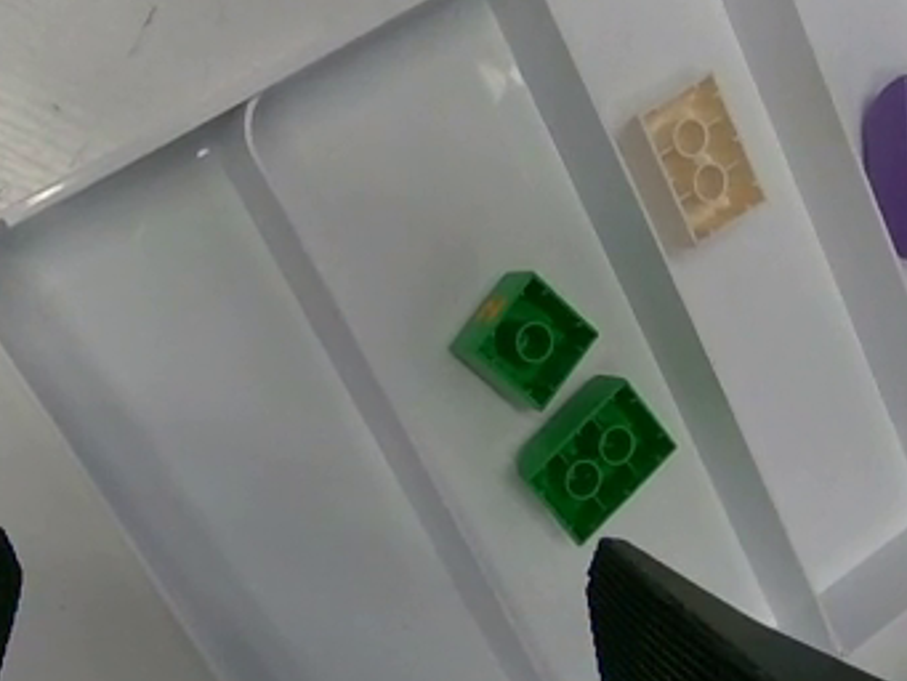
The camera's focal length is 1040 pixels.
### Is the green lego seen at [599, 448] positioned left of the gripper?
nope

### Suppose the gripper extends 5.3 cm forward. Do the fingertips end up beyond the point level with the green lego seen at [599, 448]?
nope

